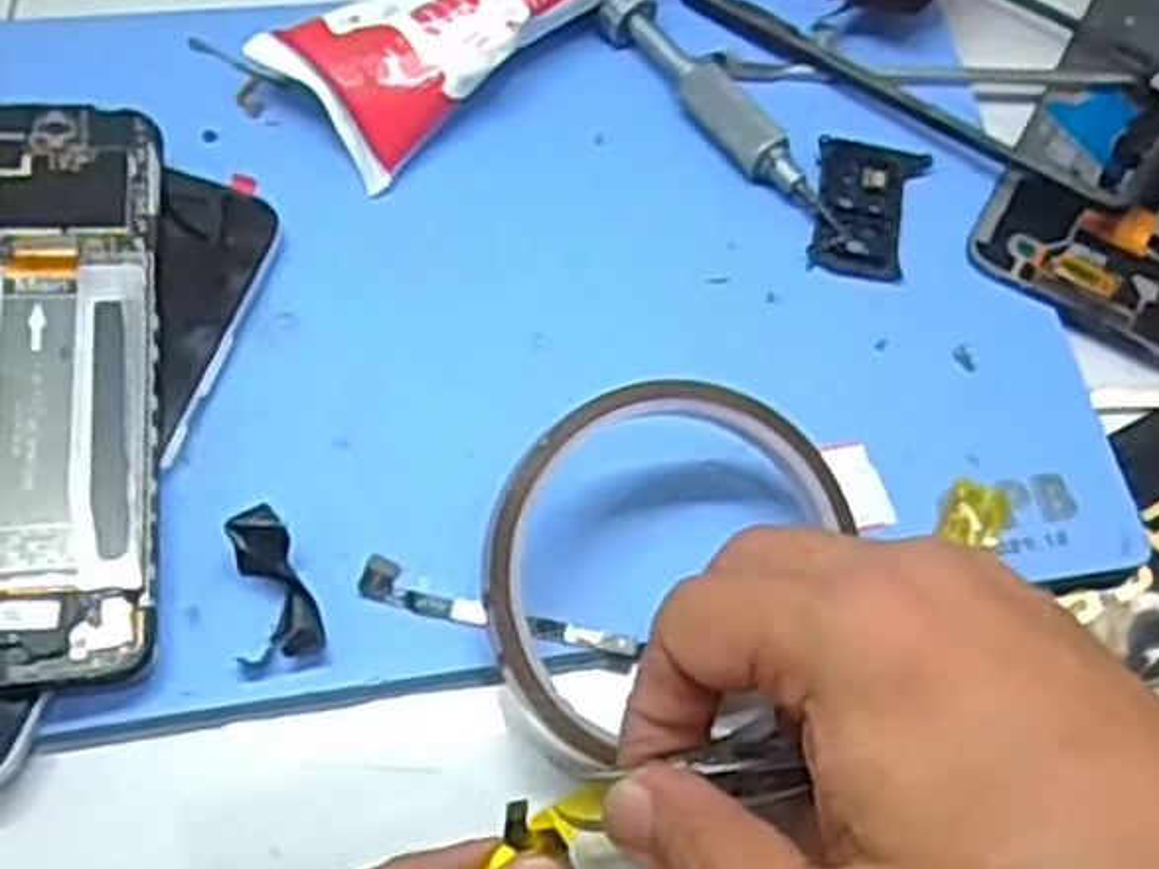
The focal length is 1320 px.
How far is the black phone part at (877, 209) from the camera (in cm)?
38.5
